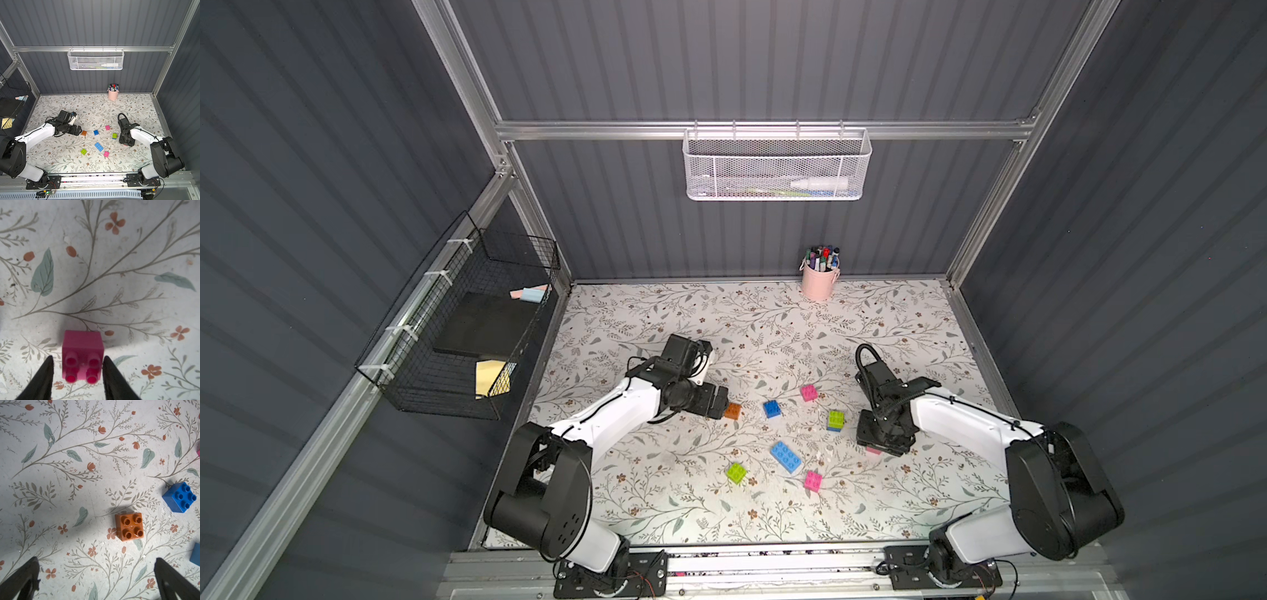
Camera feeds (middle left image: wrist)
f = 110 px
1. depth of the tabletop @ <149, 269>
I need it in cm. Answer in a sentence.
The distance from the camera to the tabletop @ <149, 269> is 9.1 centimeters.
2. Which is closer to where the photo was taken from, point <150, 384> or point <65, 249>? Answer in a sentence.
Checking point <150, 384> against point <65, 249>, the one with less depth is point <65, 249>.
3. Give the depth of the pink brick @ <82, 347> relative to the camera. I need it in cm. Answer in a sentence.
The camera sees the pink brick @ <82, 347> at a depth of 8.3 centimeters.
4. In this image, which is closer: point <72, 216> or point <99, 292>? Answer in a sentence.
When point <72, 216> and point <99, 292> are compared by distance to the camera, the closer is point <72, 216>.
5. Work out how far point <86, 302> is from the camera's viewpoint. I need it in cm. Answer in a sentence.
The photo places point <86, 302> at a depth of 9.2 centimeters.
